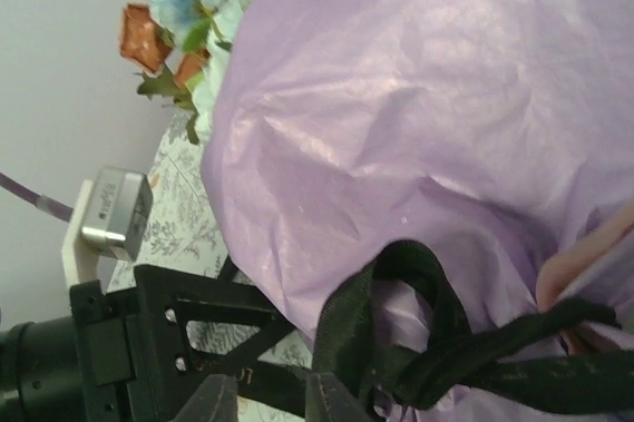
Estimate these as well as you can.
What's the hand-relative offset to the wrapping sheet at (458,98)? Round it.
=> 6 cm to the right, then 4 cm up, then 10 cm forward
